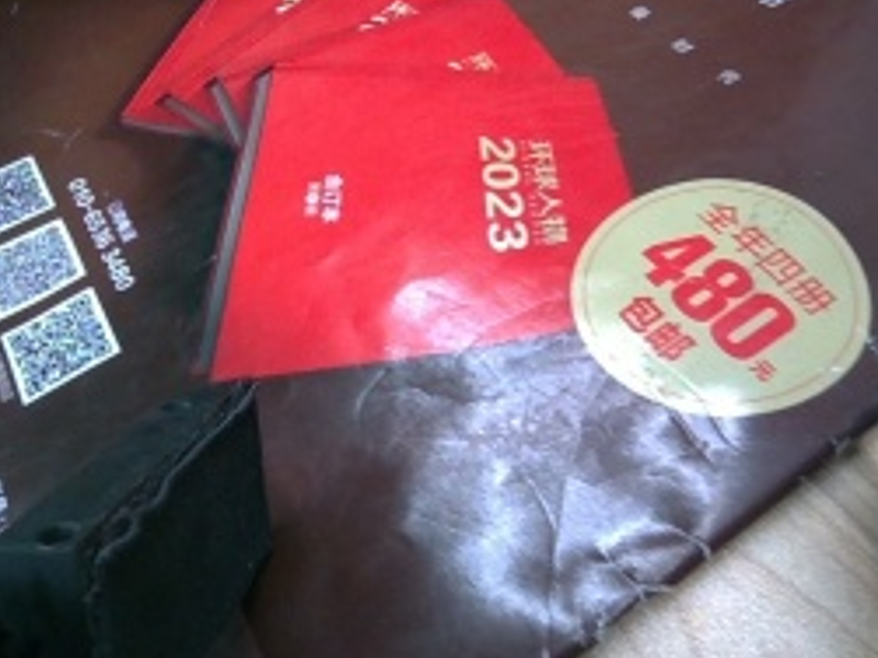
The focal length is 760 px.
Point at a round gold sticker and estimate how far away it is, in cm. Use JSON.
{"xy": [718, 278], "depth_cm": 11.5}
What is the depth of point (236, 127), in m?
0.14
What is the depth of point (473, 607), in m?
0.10
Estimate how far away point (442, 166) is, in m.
0.13
